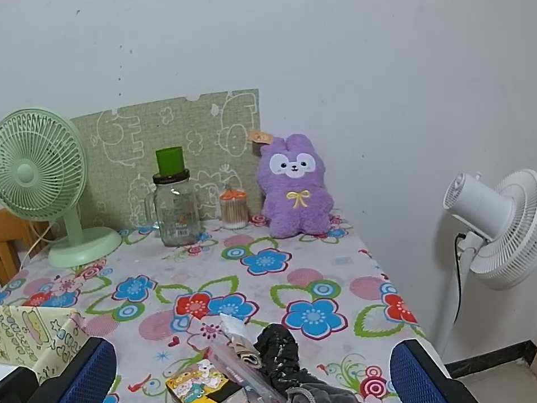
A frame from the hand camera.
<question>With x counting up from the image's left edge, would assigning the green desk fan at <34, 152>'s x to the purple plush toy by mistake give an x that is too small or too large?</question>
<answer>too small</answer>
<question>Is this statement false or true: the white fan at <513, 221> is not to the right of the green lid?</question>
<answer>false</answer>
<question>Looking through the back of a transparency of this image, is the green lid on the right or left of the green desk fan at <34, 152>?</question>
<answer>left</answer>
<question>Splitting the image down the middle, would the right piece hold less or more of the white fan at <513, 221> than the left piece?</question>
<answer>more</answer>
